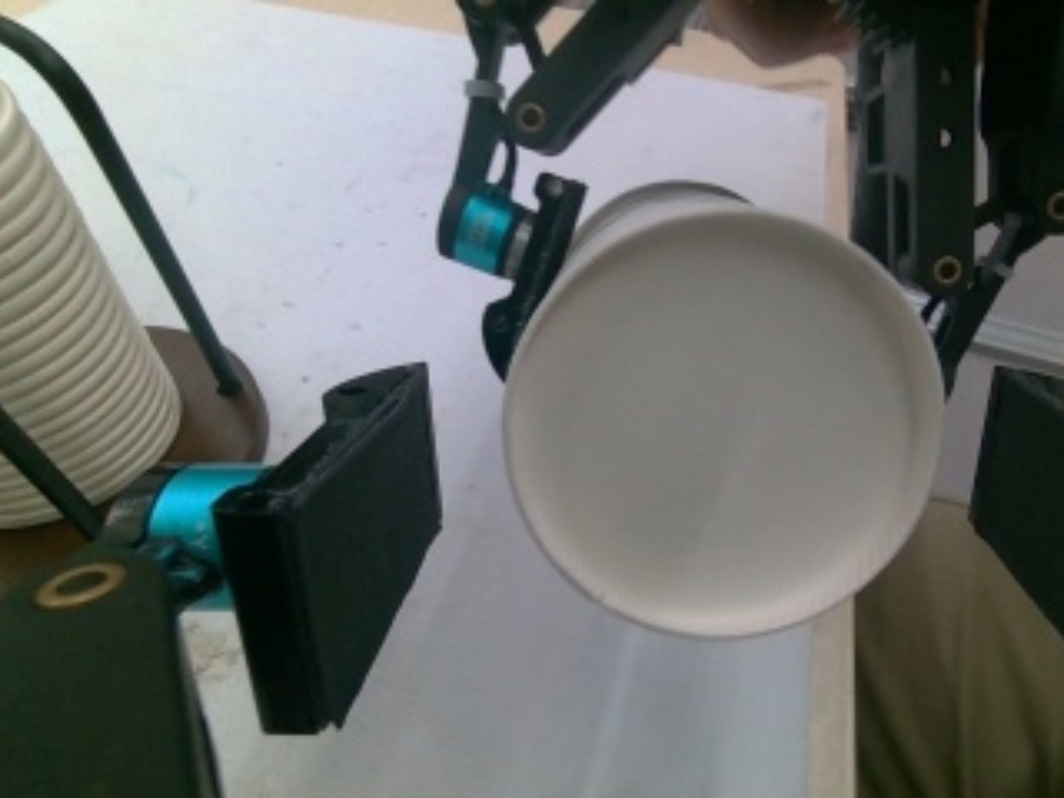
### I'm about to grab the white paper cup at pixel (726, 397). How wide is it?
0.055 m

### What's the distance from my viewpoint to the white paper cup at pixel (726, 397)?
0.089 m

